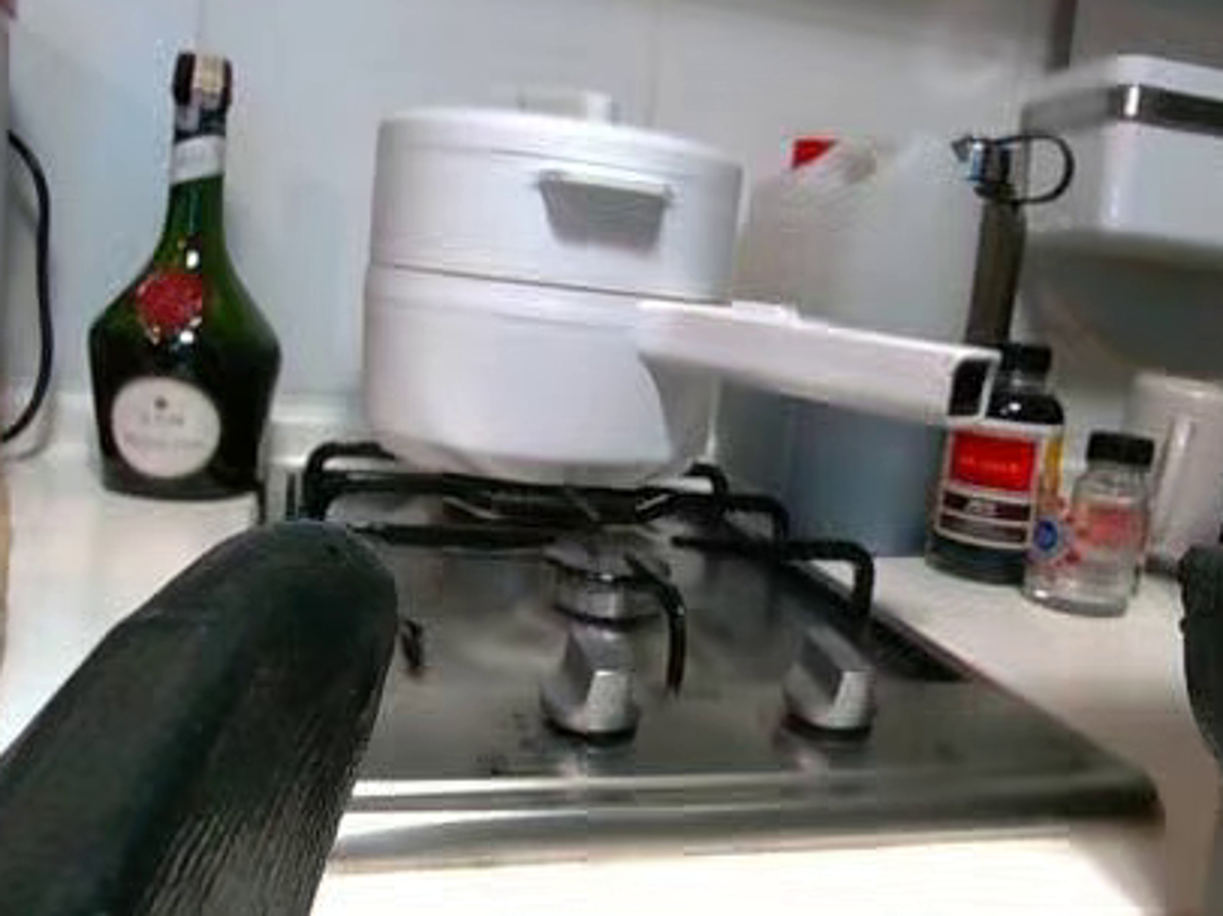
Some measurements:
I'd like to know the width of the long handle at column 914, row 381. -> 0.032 meters
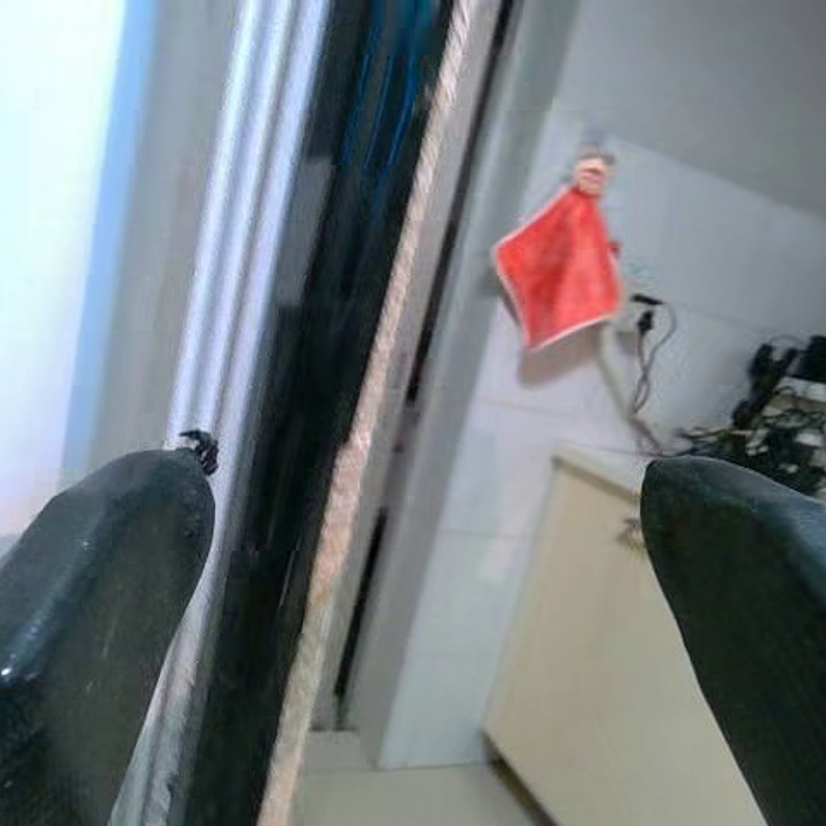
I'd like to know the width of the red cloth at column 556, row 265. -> 0.147 meters
